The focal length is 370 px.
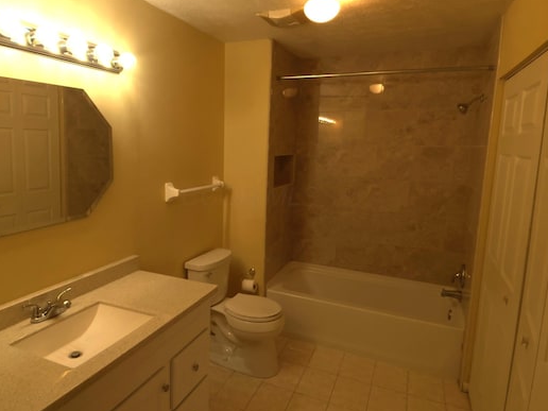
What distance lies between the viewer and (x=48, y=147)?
152 centimetres

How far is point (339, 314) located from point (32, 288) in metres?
2.08

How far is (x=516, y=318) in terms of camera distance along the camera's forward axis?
1542mm

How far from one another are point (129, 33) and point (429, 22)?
6.01 ft

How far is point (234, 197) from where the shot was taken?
9.87 feet

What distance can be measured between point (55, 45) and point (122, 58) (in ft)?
1.26

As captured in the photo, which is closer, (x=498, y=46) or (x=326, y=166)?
(x=498, y=46)

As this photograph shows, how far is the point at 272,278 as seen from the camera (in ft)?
10.6

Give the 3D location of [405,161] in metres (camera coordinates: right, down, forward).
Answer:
(1.13, -0.38, 3.25)

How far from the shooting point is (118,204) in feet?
6.26

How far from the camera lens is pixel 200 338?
1.76 m

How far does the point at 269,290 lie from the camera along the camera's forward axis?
305 centimetres

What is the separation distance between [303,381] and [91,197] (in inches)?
70.5

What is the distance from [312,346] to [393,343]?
598 millimetres

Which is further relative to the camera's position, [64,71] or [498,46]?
[498,46]

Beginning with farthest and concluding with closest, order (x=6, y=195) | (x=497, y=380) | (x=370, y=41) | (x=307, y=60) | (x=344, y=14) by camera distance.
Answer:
(x=307, y=60), (x=370, y=41), (x=344, y=14), (x=497, y=380), (x=6, y=195)

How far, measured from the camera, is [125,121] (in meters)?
1.91

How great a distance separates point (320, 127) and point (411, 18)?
4.28 ft

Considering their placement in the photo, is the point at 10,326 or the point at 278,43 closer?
the point at 10,326

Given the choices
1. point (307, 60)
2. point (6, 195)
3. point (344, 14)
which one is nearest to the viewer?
point (6, 195)

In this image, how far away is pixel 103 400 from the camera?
118cm

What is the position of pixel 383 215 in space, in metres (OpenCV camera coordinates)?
(0.98, 0.08, 3.37)

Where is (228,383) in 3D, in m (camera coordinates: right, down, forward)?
(-0.30, 1.17, 2.43)
